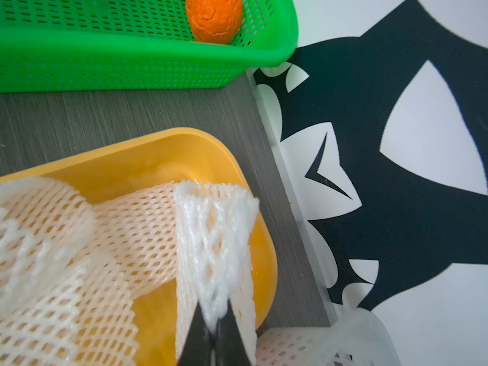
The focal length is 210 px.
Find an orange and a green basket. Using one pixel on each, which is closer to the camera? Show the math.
Orange: at (213, 9), depth ≈ 23.3 cm
Green basket: at (9, 41), depth ≈ 11.0 cm
Depths: 11.0 < 23.3
Answer: green basket
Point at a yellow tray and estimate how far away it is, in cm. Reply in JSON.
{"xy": [178, 154], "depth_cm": 19.9}
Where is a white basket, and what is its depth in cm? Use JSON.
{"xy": [358, 341], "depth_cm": 16.3}
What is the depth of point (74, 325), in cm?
11.1
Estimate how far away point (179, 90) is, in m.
0.262
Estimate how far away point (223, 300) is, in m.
0.072
